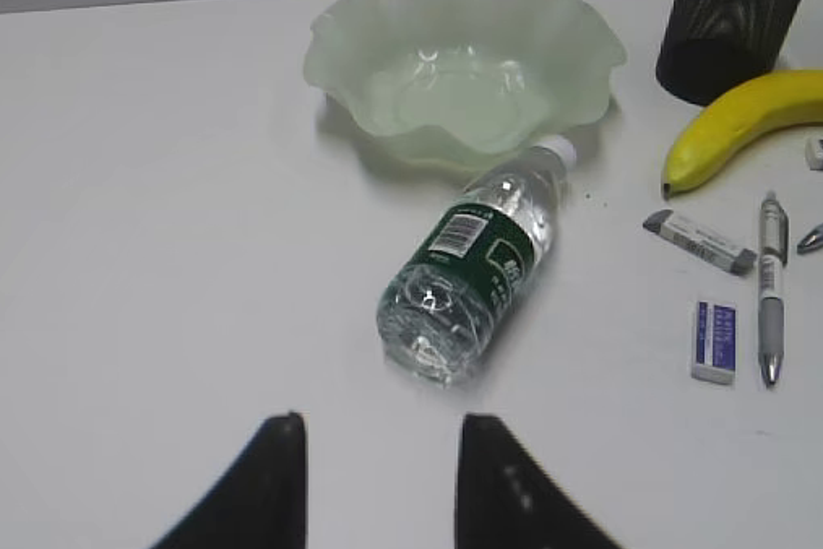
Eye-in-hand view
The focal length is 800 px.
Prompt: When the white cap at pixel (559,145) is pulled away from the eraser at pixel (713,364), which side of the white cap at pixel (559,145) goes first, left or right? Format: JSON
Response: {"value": "left"}

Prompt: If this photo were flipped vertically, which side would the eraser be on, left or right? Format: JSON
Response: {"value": "right"}

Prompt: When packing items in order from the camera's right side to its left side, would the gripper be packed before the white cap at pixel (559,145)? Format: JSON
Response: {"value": "no"}

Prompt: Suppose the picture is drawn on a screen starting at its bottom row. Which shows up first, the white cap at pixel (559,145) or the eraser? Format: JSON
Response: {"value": "the eraser"}

